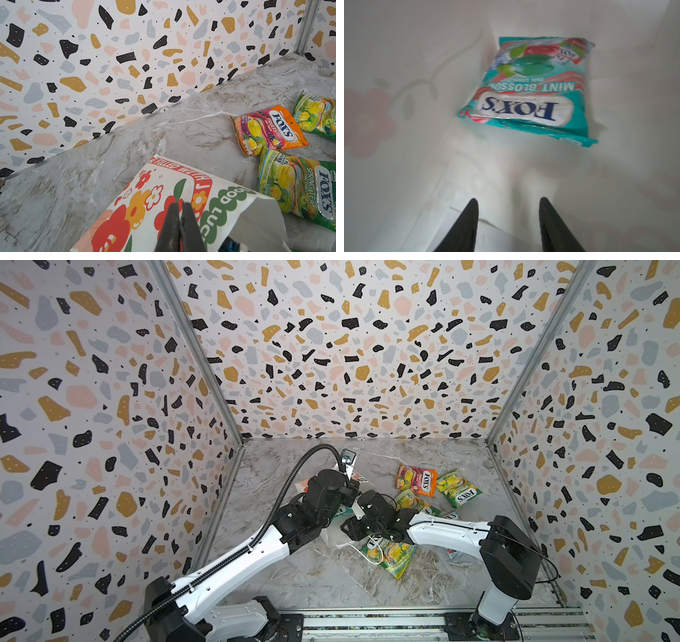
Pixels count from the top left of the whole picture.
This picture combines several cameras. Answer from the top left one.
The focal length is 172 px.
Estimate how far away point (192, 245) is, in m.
0.066
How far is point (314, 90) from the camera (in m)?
0.552
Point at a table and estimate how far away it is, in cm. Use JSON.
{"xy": [179, 127], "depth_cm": 55.0}
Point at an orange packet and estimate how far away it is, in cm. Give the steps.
Position in the image: (268, 130)
Endpoints: (237, 140), (297, 123)
Size in the image = √((297 - 237)² + (140 - 123)²) = 62 px
Real size ≈ 16.4 cm
Depth = focal length × real size / size in the image = 172 × 16.4 / 62 = 45.5 cm
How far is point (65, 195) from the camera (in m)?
0.461
